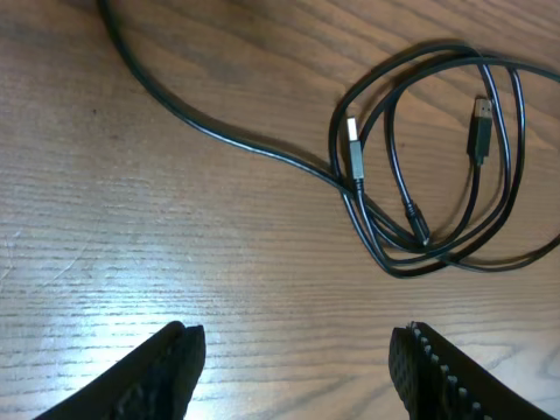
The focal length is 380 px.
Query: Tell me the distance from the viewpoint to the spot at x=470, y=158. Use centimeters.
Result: The camera is 26.6 centimeters from the spot at x=470, y=158.
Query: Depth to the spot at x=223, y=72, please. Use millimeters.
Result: Its depth is about 189 millimeters.
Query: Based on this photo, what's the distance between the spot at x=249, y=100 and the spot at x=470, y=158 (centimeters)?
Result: Approximately 16.9 centimeters.
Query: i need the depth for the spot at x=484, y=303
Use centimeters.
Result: 30.7 centimeters, roughly.
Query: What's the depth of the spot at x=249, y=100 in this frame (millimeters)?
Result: I'd say 197 millimeters.
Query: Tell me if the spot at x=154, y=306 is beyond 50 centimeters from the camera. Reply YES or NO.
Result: NO
